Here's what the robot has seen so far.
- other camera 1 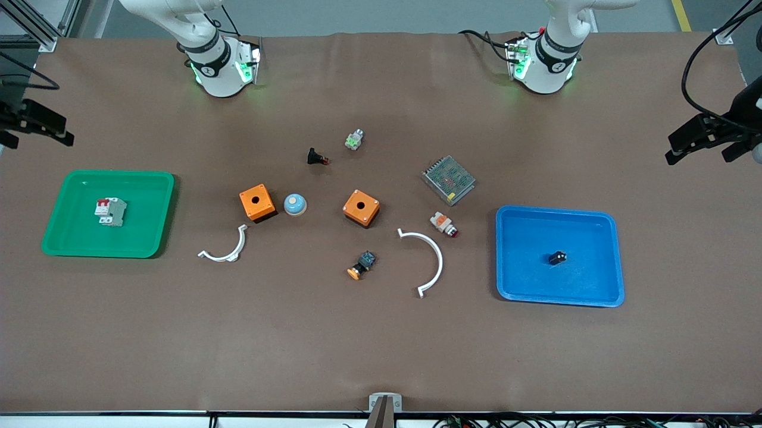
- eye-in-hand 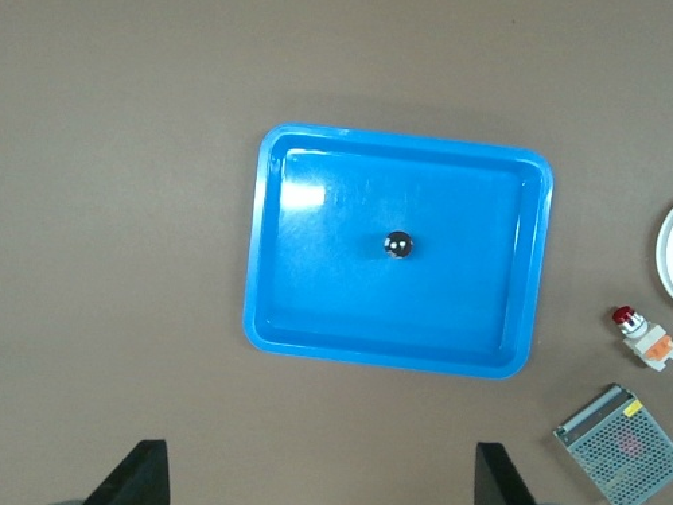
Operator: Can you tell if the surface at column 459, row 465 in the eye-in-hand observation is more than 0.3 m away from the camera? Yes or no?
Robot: yes
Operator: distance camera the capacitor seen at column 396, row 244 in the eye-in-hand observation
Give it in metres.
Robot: roughly 0.571 m
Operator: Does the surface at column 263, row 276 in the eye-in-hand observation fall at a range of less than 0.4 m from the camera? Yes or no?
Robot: no
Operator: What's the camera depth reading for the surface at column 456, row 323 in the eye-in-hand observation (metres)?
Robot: roughly 0.621 m
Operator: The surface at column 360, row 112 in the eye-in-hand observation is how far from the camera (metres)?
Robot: roughly 0.620 m
